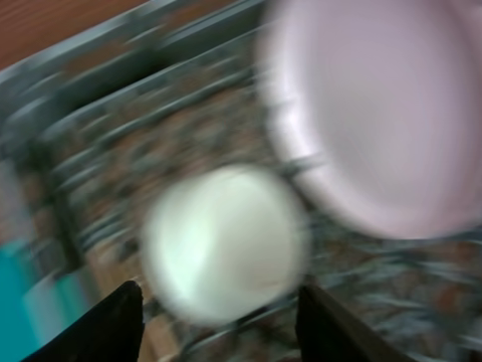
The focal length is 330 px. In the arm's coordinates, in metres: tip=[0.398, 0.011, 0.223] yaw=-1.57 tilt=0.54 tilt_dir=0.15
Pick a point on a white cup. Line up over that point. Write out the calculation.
White cup: pixel (225, 237)
Spot straight below the gripper: (235, 252)
Gap right in the image ≈ -0.007 m
Gap up in the image ≈ 0.009 m
Image right, in the arm's axes = (cos(yaw), sin(yaw)) = (cos(-1.57), sin(-1.57)) = (0.001, -1.000)
Image up, in the arm's axes = (-sin(yaw), cos(yaw)) = (1.000, 0.001)
Move = gap right * image right + gap up * image up = -0.007 * (0.001, -1.000) + 0.009 * (1.000, 0.001) = (0.009, 0.007) m
New position = tip + move = (0.398, 0.011) + (0.009, 0.007) = (0.407, 0.018) m
Distance to move = sqrt(0.009^2 + 0.007^2) = 0.011 m
Lined up before moving (within 0.02 m)? 0.011 < 0.02, so yes
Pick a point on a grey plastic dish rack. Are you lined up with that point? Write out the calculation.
Grey plastic dish rack: pixel (44, 117)
Spot straight below the gripper: (235, 252)
Gap right in the image ≈ -0.183 m
Gap up in the image ≈ 0.113 m
Image right, in the arm's axes = (cos(yaw), sin(yaw)) = (cos(-1.57), sin(-1.57)) = (0.001, -1.000)
Image up, in the arm's axes = (-sin(yaw), cos(yaw)) = (1.000, 0.001)
Move = gap right * image right + gap up * image up = -0.183 * (0.001, -1.000) + 0.113 * (1.000, 0.001) = (0.113, 0.183) m
New position = tip + move = (0.398, 0.011) + (0.113, 0.183) = (0.511, 0.194) m
Distance to move = sqrt(0.113^2 + 0.183^2) = 0.215 m
Lined up (within 0.02 m)? 0.215 >= 0.02, so no
